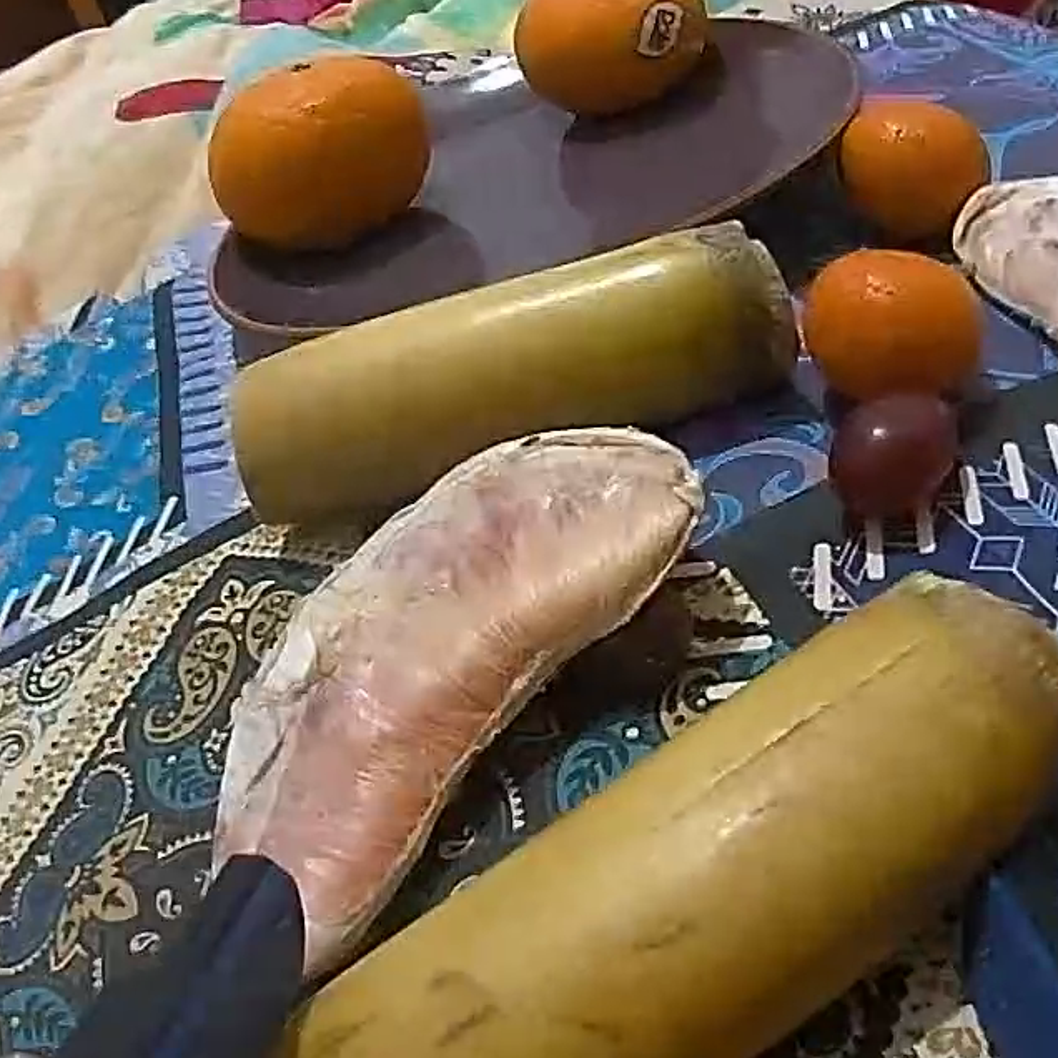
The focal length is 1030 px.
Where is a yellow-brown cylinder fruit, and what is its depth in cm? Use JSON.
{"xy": [669, 914], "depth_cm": 9.8}
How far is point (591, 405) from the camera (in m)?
0.187
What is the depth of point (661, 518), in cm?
15.1
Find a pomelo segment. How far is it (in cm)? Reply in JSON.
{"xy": [453, 664], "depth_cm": 14.9}
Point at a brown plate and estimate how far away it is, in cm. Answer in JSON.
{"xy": [669, 148], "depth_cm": 27.9}
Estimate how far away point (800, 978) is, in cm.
9.9
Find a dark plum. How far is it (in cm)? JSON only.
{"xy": [894, 448], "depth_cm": 16.2}
